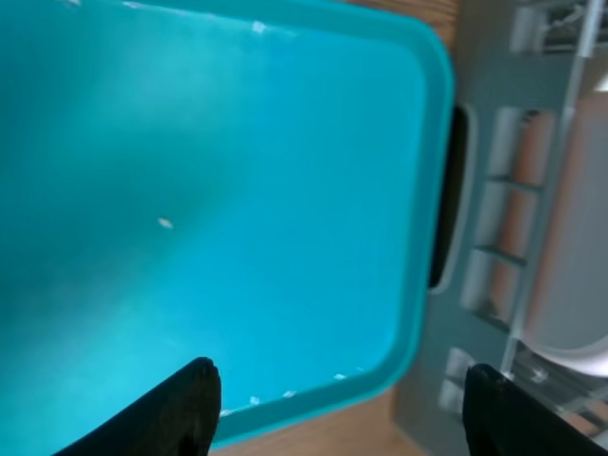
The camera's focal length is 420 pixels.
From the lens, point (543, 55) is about 25.3 cm away.
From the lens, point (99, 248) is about 25.1 cm away.
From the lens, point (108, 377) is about 27.6 cm away.
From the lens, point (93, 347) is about 26.6 cm away.
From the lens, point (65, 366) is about 26.4 cm away.
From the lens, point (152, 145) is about 24.7 cm away.
